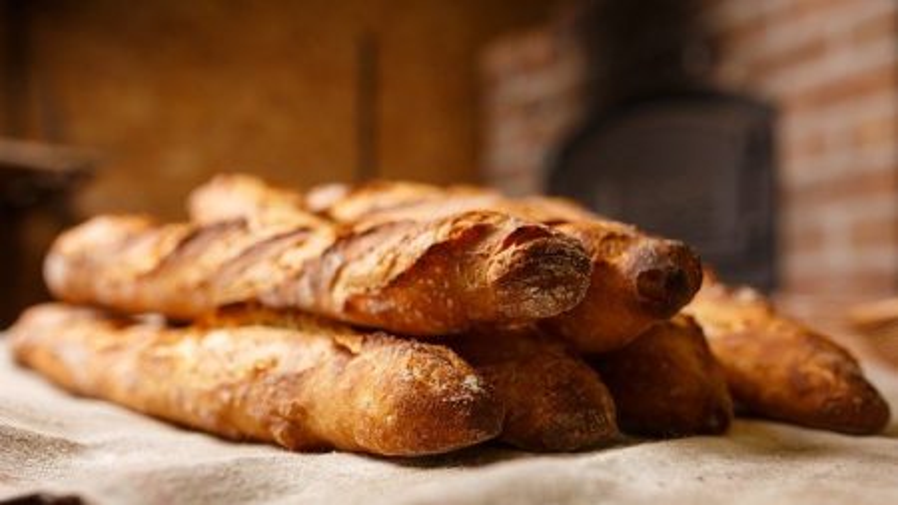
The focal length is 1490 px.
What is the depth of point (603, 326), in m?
0.90
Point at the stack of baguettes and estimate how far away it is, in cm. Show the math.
Pixel: (418, 326)
Edge pixels: (34, 308), (855, 362)
Span in pixels = sqrt((855 - 34)**2 + (362 - 308)**2) = 823 px
Actual span ~ 51.5 cm
Distance = focal length * actual span / span in pixels = 1490 * 51.5 / 823 = 93.2 cm
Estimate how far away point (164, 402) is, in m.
1.01
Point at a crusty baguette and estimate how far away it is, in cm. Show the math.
Pixel: (328, 268)
Edge pixels: (48, 264), (587, 276)
Span in pixels = sqrt((587 - 48)**2 + (276 - 264)**2) = 539 px
Actual span ~ 33.5 cm
Distance = focal length * actual span / span in pixels = 1490 * 33.5 / 539 = 92.6 cm
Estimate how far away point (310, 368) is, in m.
0.92
